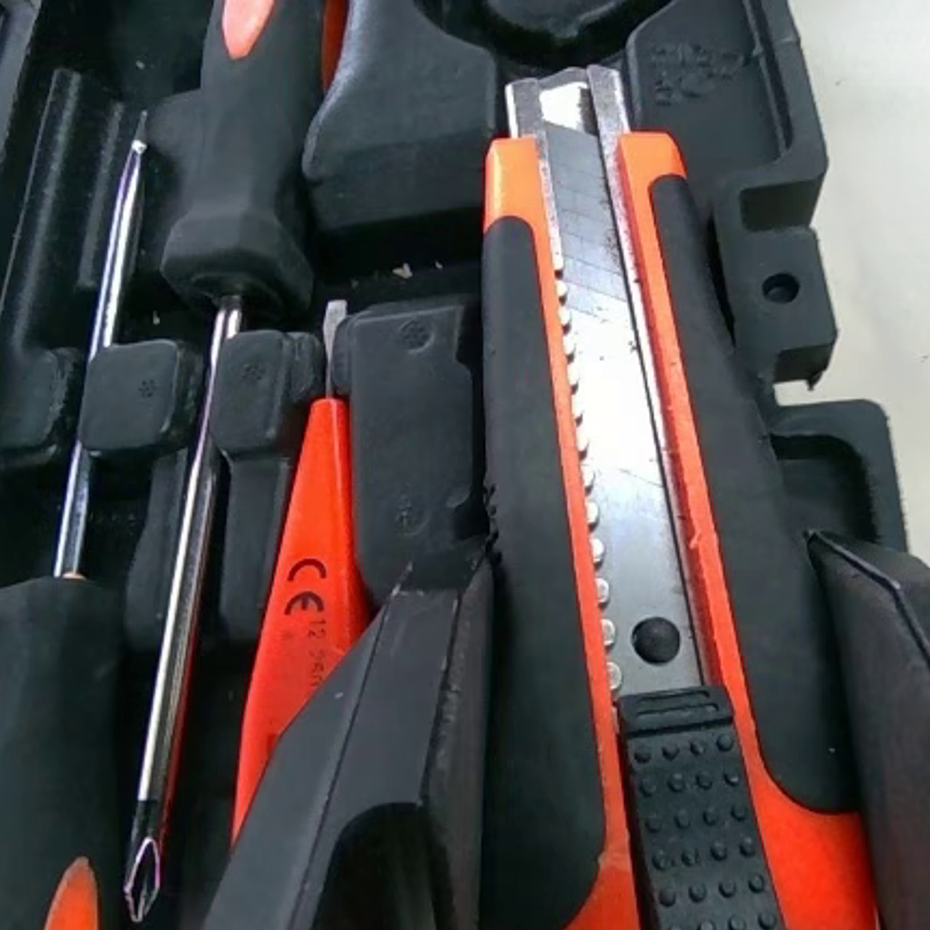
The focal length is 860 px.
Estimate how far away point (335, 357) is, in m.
0.131
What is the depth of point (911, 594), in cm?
7.5
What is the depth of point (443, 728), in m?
0.065
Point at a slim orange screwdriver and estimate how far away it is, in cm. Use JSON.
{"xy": [318, 603], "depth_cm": 11.4}
